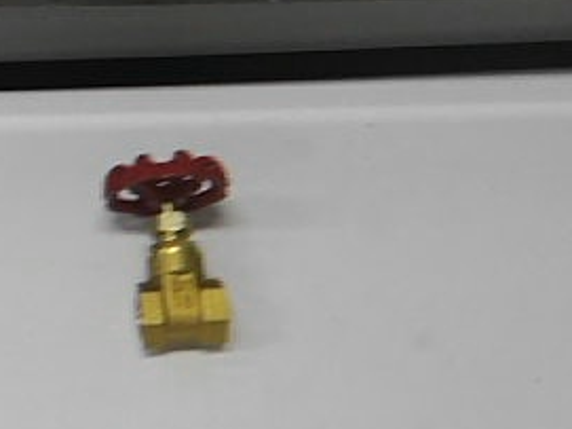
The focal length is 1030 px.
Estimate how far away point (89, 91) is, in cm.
46.7
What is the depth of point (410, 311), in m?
0.427
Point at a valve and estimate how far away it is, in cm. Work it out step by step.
Position in the image: (182, 303)
Endpoints: (164, 160), (177, 348)
Size in the image = sqrt((177 - 164)^2 + (348 - 160)^2) = 188 px
Real size ≈ 7.3 cm
Distance from the camera = focal length * real size / size in the image = 1030 * 7.3 / 188 = 40.0 cm
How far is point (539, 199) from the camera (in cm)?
45.6
